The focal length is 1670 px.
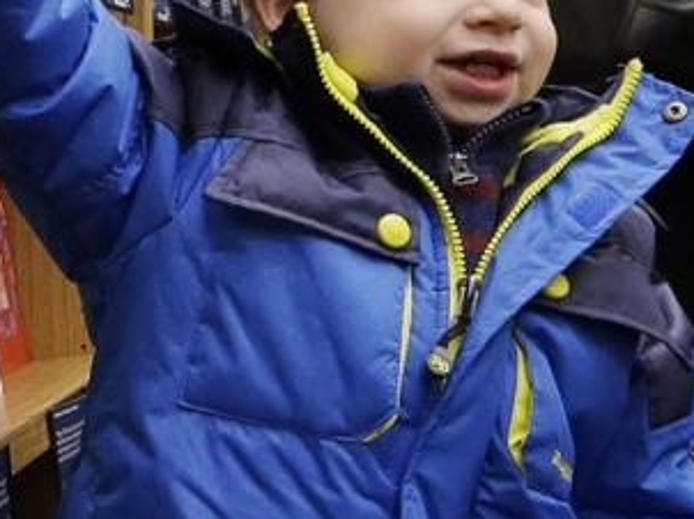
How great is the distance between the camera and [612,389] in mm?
1184

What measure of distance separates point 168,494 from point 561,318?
0.99 ft

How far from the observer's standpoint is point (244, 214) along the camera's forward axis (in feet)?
3.63

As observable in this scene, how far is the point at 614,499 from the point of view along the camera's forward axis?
1.23m

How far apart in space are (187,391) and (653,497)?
1.19 feet

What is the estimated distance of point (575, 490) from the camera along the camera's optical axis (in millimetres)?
1230

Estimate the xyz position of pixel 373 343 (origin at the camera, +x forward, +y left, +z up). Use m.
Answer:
(1.09, -0.02, -0.05)

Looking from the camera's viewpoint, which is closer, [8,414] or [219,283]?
[219,283]

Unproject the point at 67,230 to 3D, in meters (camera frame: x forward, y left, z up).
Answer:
(1.10, 0.19, 0.02)

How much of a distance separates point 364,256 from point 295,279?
5 cm

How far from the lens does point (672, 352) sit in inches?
47.9

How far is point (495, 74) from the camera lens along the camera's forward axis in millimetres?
1199

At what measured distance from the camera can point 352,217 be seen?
110 centimetres

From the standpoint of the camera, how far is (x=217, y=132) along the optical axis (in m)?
1.12

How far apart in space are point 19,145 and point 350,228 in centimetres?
22

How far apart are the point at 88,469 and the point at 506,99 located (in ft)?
1.30

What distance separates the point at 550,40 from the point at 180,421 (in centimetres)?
41

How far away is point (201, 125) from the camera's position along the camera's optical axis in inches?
44.2

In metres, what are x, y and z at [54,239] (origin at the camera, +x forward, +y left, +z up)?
(1.11, 0.20, 0.01)
